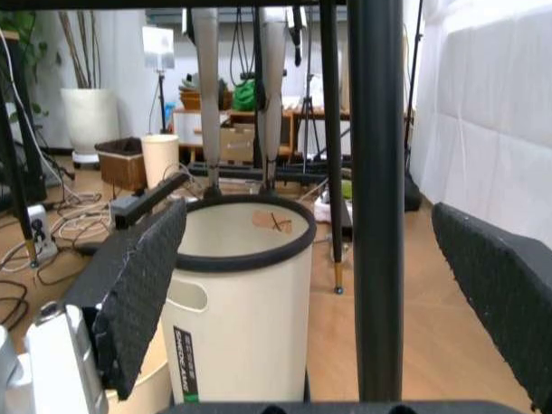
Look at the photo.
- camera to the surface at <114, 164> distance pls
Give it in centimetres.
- Roughly 202cm.
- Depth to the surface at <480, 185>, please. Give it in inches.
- The camera is 45in from the surface at <480, 185>.
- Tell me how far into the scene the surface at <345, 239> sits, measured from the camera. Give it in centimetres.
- 130cm.
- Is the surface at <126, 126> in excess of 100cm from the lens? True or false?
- True
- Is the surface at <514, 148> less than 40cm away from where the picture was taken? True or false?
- False
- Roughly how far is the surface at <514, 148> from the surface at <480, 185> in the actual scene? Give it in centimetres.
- About 22cm apart.
